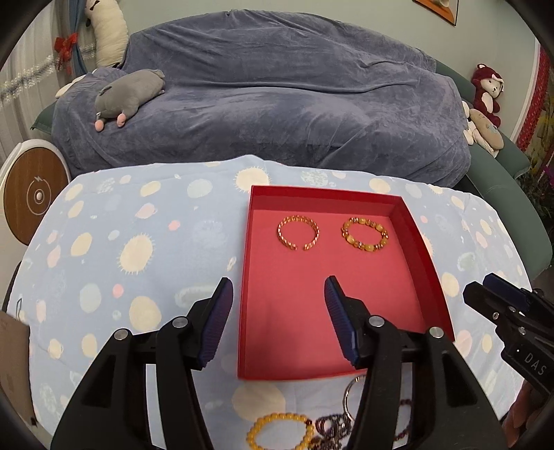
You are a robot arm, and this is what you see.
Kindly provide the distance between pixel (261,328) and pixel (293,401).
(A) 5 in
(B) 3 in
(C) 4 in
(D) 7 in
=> (C)
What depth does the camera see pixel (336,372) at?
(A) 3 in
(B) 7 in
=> (B)
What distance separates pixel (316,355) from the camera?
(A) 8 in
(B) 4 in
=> (A)
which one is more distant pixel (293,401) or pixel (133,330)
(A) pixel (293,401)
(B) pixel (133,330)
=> (B)
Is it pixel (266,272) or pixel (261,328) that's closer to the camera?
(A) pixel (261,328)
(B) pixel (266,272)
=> (A)
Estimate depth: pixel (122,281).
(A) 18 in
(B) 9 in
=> (B)
